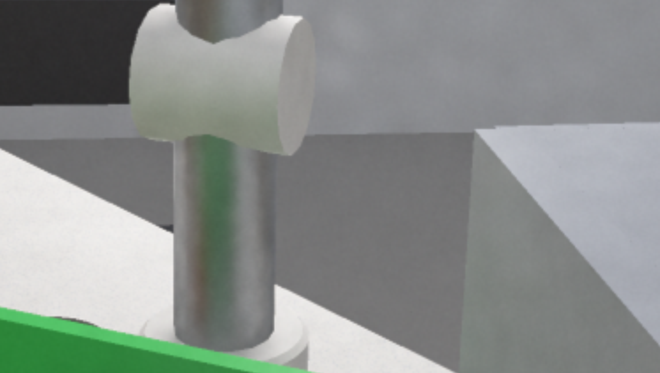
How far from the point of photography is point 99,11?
2084 mm

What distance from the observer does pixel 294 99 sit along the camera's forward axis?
75.3 cm

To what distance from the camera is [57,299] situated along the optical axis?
36.81 inches

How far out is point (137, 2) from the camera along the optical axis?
2.09 metres

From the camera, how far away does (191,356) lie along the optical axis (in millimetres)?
606

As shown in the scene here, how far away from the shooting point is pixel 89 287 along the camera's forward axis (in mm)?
955

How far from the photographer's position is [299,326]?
82.6 cm

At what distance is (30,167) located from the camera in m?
1.18

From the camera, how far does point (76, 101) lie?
6.989 feet
